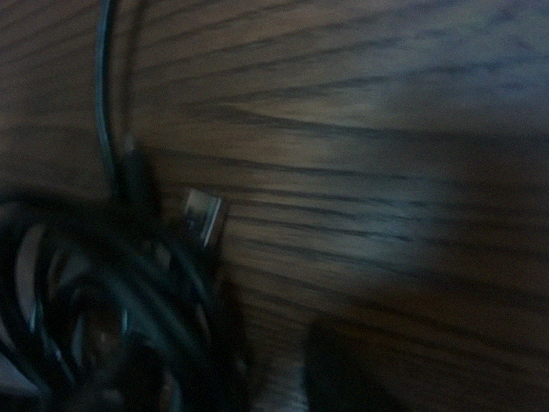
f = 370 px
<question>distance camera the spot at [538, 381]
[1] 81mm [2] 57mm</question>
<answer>[1] 81mm</answer>
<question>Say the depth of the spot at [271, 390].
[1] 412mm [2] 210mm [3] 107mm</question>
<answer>[3] 107mm</answer>
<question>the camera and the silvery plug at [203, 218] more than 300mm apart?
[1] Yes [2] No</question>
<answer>[2] No</answer>
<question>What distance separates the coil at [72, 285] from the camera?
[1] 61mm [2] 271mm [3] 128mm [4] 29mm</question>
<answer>[3] 128mm</answer>
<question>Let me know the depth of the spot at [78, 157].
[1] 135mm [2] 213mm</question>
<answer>[1] 135mm</answer>
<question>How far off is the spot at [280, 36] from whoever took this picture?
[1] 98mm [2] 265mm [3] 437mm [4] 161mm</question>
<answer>[1] 98mm</answer>
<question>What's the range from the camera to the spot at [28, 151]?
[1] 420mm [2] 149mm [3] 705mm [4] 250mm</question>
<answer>[2] 149mm</answer>
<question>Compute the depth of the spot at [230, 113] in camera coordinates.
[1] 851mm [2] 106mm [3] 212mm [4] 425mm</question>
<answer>[2] 106mm</answer>
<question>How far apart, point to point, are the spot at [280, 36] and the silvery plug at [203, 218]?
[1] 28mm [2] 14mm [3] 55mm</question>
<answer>[3] 55mm</answer>
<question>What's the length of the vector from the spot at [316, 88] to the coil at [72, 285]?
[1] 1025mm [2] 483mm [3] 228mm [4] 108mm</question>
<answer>[4] 108mm</answer>
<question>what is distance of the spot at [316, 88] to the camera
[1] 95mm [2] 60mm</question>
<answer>[1] 95mm</answer>
